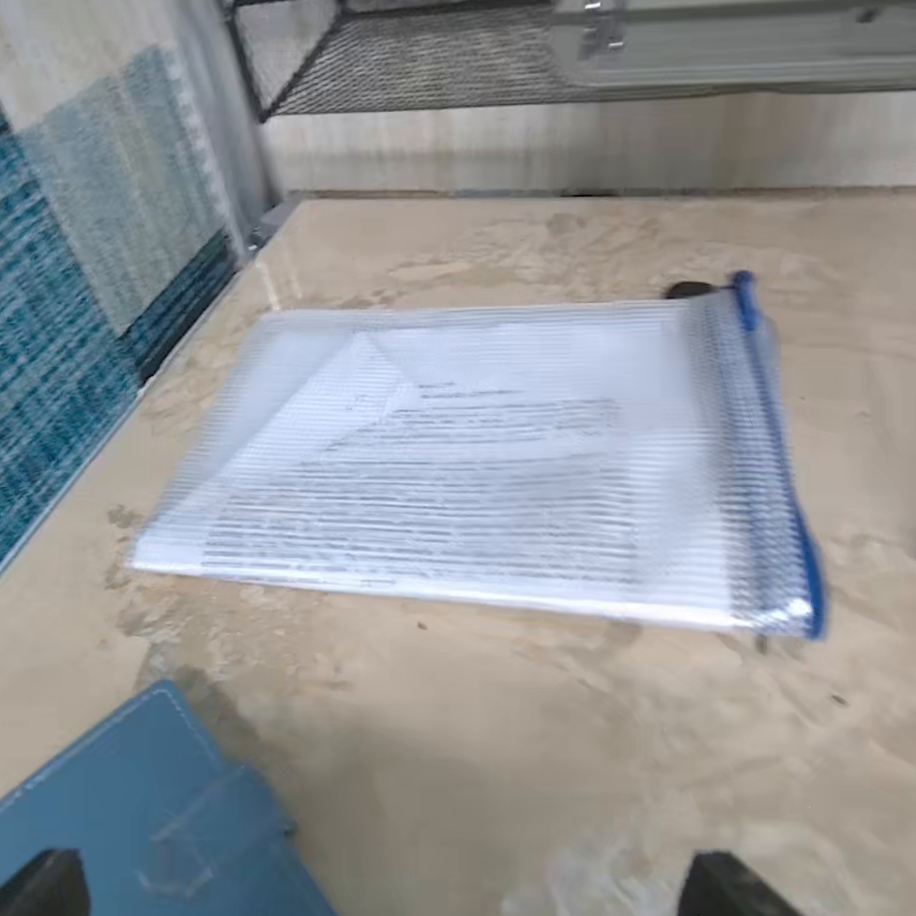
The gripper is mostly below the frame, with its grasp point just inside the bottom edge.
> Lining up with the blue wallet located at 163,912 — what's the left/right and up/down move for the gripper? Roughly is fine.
5cm left, 6cm down.
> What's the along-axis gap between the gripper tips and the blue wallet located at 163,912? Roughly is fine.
3cm.
